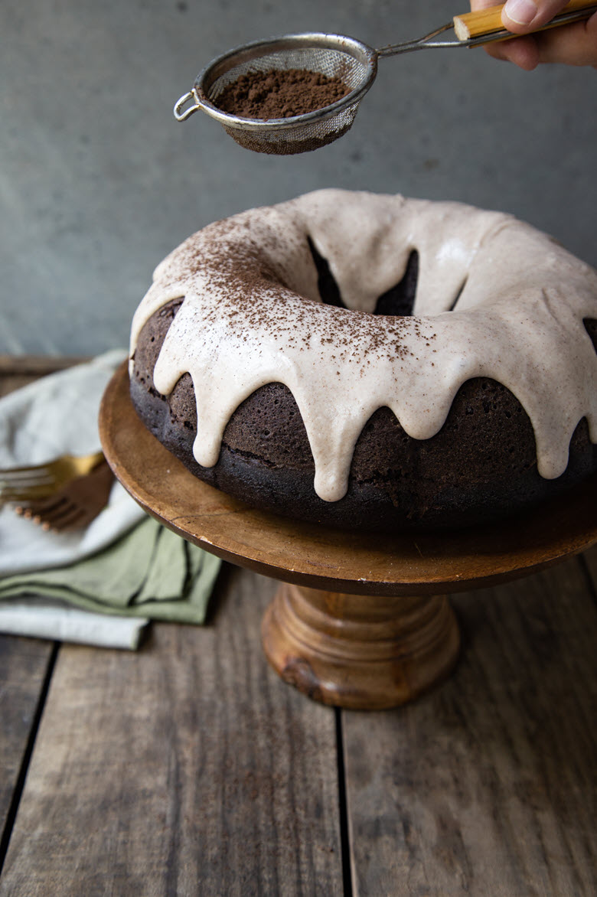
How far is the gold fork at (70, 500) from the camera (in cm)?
96.5
